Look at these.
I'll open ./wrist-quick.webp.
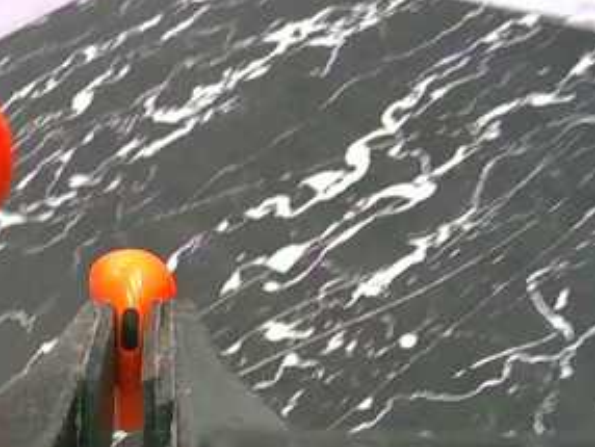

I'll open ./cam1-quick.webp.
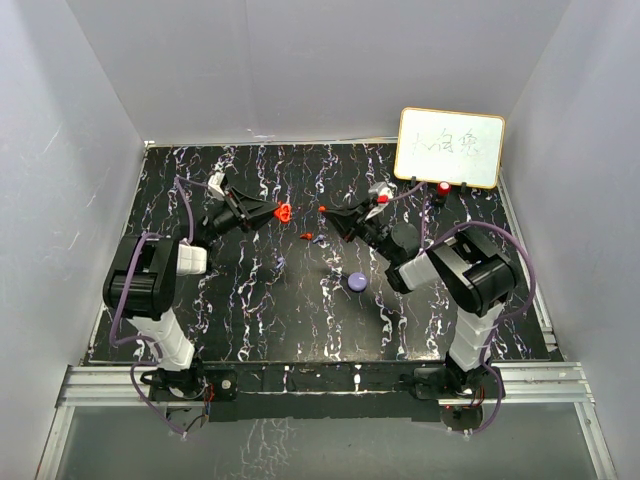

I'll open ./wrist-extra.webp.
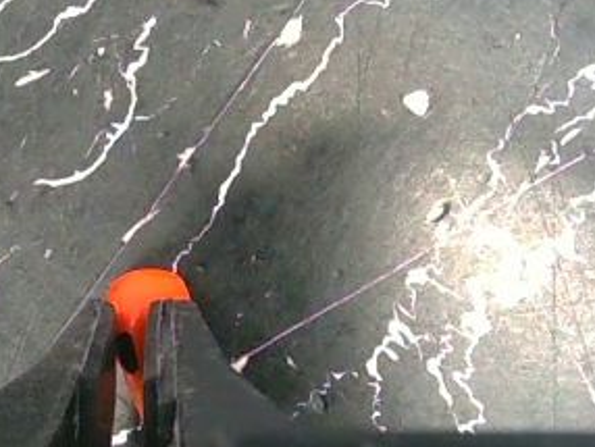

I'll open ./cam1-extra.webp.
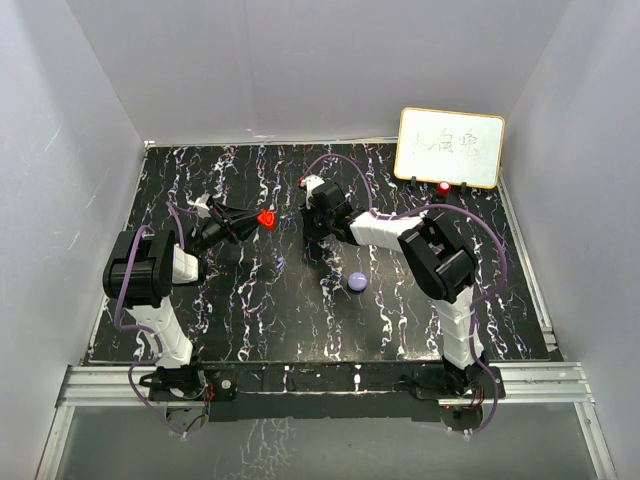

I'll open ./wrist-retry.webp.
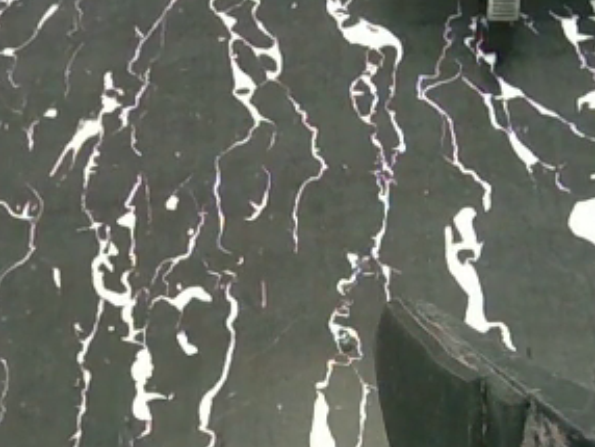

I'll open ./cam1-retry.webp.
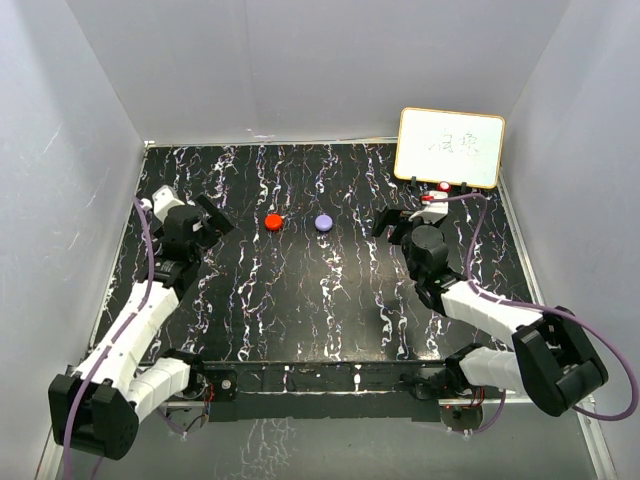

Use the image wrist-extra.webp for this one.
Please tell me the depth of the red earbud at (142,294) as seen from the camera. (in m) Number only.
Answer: 0.150
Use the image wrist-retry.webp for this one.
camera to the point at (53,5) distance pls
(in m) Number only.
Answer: 0.438
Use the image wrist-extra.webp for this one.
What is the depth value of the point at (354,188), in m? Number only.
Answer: 0.157
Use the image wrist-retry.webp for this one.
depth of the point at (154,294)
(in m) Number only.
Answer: 0.333
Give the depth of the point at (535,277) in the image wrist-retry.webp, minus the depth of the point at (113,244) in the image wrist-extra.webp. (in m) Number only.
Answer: 0.154
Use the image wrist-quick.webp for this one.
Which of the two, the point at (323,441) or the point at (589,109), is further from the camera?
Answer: point at (589,109)
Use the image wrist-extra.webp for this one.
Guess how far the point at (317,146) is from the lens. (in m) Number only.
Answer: 0.157
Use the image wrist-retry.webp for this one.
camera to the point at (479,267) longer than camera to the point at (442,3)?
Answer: No
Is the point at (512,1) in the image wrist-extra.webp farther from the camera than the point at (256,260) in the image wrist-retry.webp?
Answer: No
